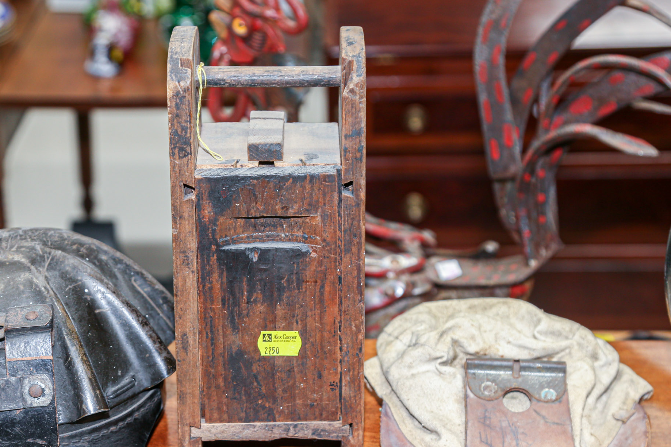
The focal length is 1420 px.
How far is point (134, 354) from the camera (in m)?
0.99
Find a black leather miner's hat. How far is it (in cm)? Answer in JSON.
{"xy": [19, 384], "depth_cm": 93.8}
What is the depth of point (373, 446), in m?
1.04
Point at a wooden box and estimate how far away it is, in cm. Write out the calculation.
Pixel: (267, 257)
Opposite edges: (267, 67), (271, 439)
Apparent size = sqrt((271 - 267)^2 + (439 - 67)^2) = 372 px
Real size ≈ 24.8 cm
Depth = focal length * real size / apparent size = 1420 * 24.8 / 372 = 94.7 cm
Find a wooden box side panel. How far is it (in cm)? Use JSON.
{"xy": [186, 232], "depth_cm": 93.5}
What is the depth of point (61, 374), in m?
0.96
